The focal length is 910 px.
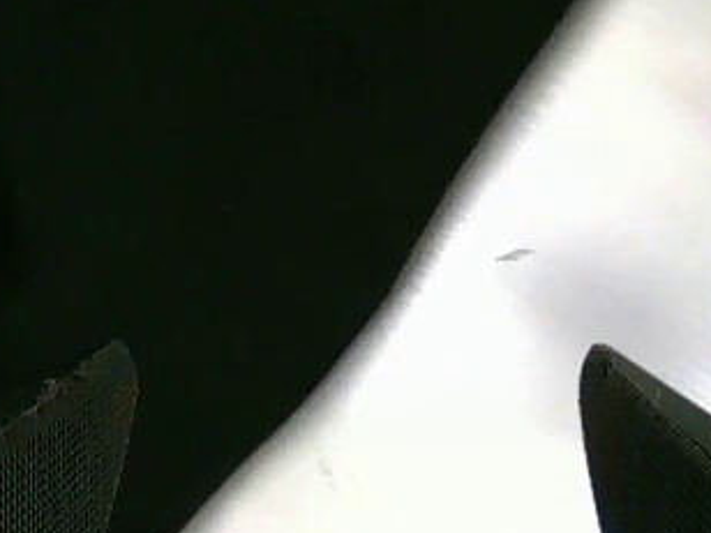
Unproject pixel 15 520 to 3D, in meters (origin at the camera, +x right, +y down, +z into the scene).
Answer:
(-0.038, 0.029, 0.104)

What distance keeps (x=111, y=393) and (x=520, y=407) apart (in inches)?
5.26

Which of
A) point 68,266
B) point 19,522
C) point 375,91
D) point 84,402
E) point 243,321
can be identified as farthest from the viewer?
point 68,266

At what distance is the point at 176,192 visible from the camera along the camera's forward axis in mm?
267

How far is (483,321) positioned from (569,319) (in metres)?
0.02

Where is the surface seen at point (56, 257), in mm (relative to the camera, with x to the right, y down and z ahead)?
(-97, -3, 297)

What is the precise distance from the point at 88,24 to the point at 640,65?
15.5cm

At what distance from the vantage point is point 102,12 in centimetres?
25.8

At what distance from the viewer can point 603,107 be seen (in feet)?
0.68

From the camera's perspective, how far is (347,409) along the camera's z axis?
0.27m

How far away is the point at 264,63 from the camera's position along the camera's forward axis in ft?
0.79

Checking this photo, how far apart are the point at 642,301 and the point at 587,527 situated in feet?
0.23

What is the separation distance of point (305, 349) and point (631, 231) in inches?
3.99

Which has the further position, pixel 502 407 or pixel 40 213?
pixel 40 213

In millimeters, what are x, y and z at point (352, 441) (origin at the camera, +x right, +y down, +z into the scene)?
(-1, 52, 273)

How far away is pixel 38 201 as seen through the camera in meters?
0.29

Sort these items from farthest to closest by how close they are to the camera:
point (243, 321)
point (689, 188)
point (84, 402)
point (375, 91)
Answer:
point (243, 321)
point (375, 91)
point (689, 188)
point (84, 402)

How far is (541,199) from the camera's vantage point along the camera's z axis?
0.22 m

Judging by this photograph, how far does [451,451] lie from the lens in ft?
0.85

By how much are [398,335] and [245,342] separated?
1.97 inches

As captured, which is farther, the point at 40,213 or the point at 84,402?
the point at 40,213

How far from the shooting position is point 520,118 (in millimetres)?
217

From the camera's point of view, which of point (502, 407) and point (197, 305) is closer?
point (502, 407)
